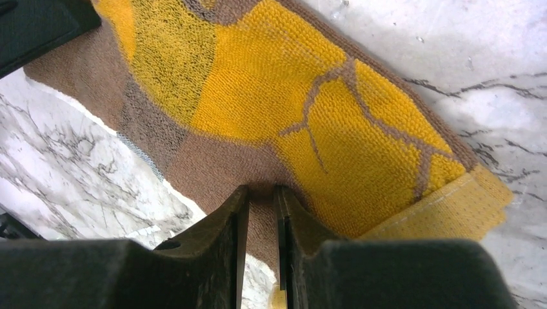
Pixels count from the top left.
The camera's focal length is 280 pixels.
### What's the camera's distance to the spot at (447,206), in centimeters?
10 cm

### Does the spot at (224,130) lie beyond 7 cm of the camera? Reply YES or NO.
YES

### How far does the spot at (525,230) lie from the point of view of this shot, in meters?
0.11 m

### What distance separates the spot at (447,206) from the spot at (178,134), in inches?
5 in

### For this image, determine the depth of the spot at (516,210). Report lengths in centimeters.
11 cm

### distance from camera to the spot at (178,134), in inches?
6 in

